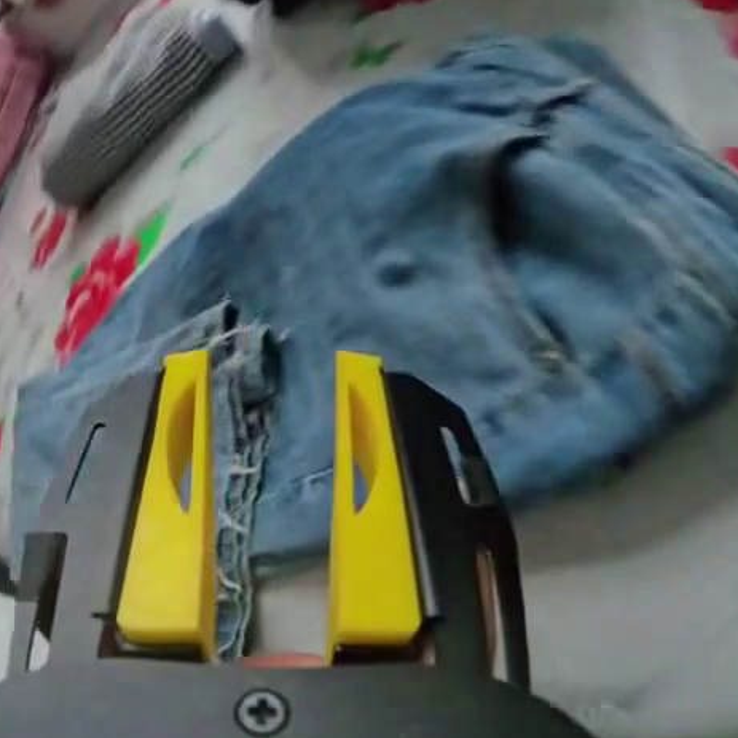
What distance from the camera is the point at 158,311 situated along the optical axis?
34.2cm

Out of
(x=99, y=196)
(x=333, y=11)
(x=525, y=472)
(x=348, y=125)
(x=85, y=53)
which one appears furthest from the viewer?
(x=85, y=53)

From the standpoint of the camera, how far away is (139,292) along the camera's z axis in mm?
371

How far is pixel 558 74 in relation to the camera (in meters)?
0.204

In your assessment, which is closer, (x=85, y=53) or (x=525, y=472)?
(x=525, y=472)

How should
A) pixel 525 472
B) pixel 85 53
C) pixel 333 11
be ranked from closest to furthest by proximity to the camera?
pixel 525 472
pixel 333 11
pixel 85 53

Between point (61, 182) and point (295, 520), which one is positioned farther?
point (61, 182)

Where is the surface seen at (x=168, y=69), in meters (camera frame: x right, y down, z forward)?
(-0.246, -0.414, 0.487)

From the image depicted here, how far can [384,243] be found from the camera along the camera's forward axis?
0.240 m

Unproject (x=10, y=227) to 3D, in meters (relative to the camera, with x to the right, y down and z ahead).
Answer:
(-1.027, -0.435, 0.988)

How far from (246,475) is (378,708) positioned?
0.228 metres

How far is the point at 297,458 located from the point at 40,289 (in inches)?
27.46

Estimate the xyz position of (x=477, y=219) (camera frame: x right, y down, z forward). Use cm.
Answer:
(5.4, -7.0, 21.1)

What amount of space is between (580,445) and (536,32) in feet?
1.027

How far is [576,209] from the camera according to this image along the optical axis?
0.178 meters

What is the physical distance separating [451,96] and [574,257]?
11.3 centimetres

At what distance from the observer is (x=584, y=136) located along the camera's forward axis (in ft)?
0.597

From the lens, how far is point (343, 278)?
256 mm

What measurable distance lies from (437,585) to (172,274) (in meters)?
0.336

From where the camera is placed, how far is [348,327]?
0.252 meters

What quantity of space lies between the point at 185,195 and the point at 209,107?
15.3 cm

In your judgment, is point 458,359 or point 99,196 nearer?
point 458,359

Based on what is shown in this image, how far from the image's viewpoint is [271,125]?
417 millimetres
